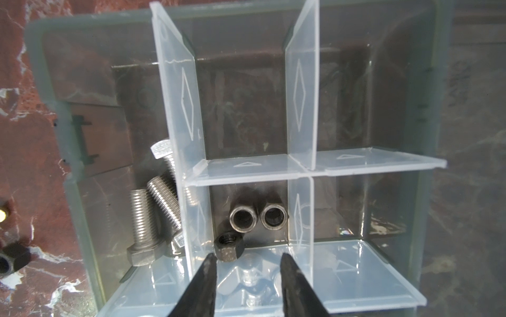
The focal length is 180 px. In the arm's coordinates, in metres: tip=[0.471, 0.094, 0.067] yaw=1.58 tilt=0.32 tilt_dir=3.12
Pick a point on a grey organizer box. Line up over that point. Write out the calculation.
Grey organizer box: pixel (73, 192)
Where the gripper would land: (248, 223)
Gap right in the image ≈ -0.096 m
Gap up in the image ≈ 0.033 m
Image right, in the arm's axes = (cos(yaw), sin(yaw)) = (cos(1.58), sin(1.58)) = (-0.009, 1.000)
Image up, in the arm's axes = (-sin(yaw), cos(yaw)) = (-1.000, -0.009)
Move = gap right × image right + gap up × image up = -0.096 × (-0.009, 1.000) + 0.033 × (-1.000, -0.009) = (-0.032, -0.096) m
Goal = tip + move = (0.471, 0.094) + (-0.032, -0.096) = (0.439, -0.002) m
Distance to move = √((-0.032)² + (-0.096)²) = 0.101 m
Lined up before moving (within 0.02 m)? 0.101 ≥ 0.02, so no
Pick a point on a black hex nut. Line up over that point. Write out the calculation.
Black hex nut: pixel (228, 247)
Where the gripper would land: (248, 223)
Gap right in the image ≈ -0.015 m
Gap up in the image ≈ -0.015 m
Image right, in the arm's axes = (cos(yaw), sin(yaw)) = (cos(1.58), sin(1.58)) = (-0.009, 1.000)
Image up, in the arm's axes = (-sin(yaw), cos(yaw)) = (-1.000, -0.009)
Move = gap right × image right + gap up × image up = -0.015 × (-0.009, 1.000) + (-0.015) × (-1.000, -0.009) = (0.015, -0.015) m
Goal = tip + move = (0.471, 0.094) + (0.015, -0.015) = (0.486, 0.079) m
Distance to move = √(0.015² + (-0.015)²) = 0.021 m
Lined up before moving (within 0.02 m)? 0.021 ≥ 0.02, so no
